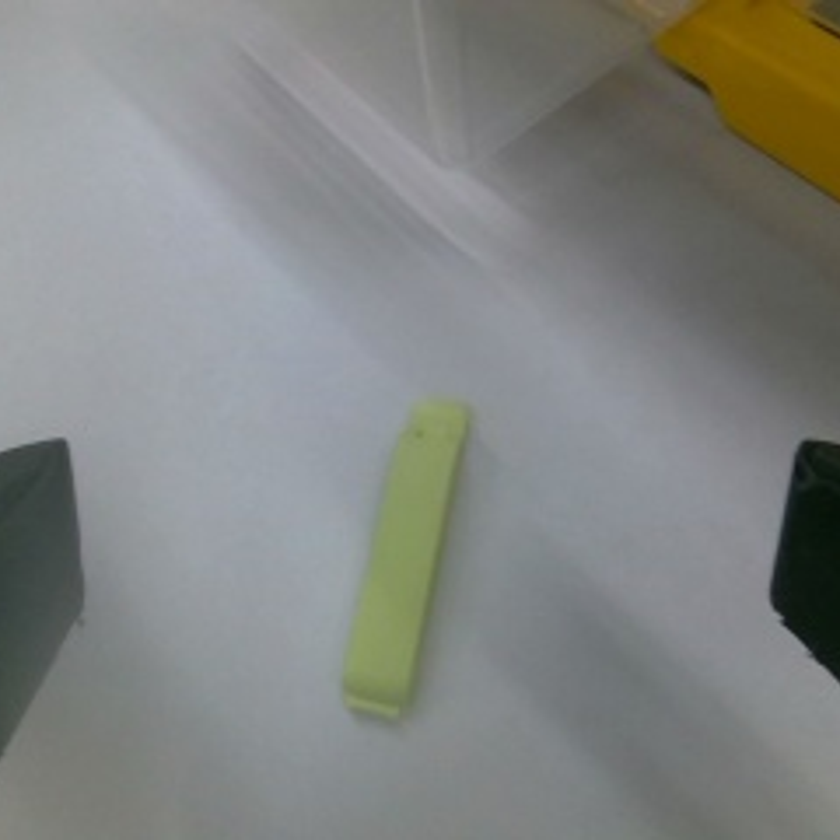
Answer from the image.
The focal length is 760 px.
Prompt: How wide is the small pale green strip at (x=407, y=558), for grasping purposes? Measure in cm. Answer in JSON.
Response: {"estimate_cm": 1.4}

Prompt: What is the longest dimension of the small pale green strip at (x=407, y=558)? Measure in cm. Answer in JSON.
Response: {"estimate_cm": 6.7}

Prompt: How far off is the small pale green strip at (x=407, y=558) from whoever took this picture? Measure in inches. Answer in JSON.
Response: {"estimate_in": 6.1}

